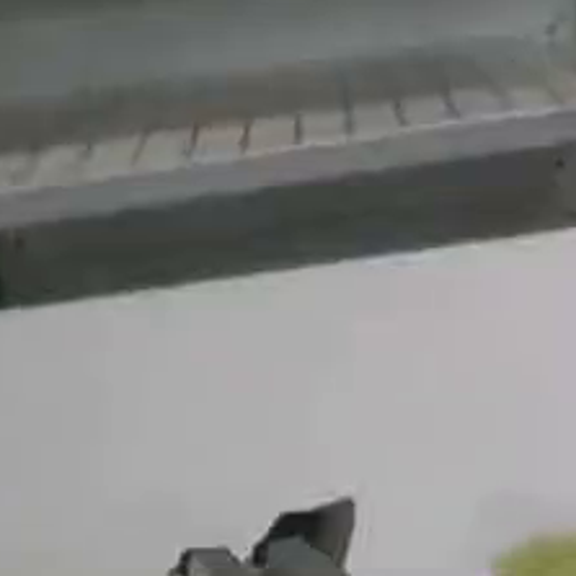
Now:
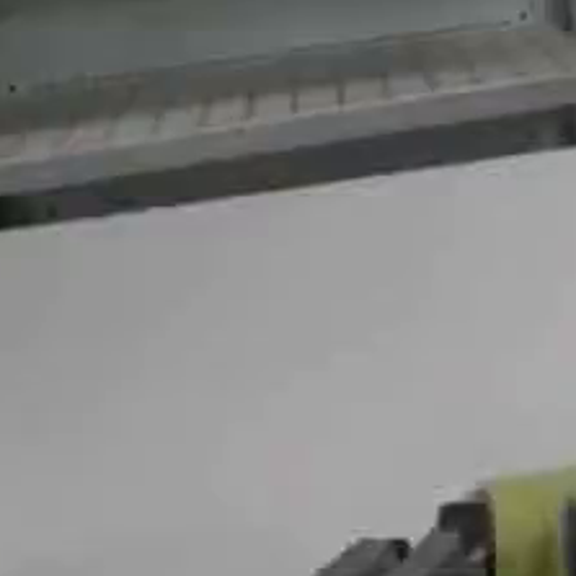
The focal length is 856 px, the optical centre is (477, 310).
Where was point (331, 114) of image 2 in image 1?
[340, 145]
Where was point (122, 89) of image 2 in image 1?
[100, 107]
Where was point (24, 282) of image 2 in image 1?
out of view
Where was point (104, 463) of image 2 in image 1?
out of view
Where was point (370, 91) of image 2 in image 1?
[384, 116]
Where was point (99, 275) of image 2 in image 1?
[38, 405]
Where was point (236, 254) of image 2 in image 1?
[231, 376]
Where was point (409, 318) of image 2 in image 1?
[494, 516]
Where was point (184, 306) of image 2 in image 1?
[155, 471]
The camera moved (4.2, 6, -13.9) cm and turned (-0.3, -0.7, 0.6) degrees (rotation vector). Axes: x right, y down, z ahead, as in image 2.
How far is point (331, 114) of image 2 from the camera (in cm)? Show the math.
Same point in image 1: (340, 145)
Lens distortion: small
Without the rotation = (340, 145) rotated by (0.3, 0.7, -0.6) degrees = (349, 142)
Parallax in y = 142 - 114 = 28 px
Pixels from centre = 142 - 310 = -168 px
Depth = (focal length * move down - pixels from centre * move ahead) / parallax = (856 * 6 - (-168) * (-13.9)) / 28 = (5136 - 2335.2) / 28 = 2800.8 / 28 = 100.0 cm
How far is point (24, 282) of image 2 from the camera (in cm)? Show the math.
Same point in image 1: out of view, so can't triangulate
Depth by eye ≈ 49.6 cm
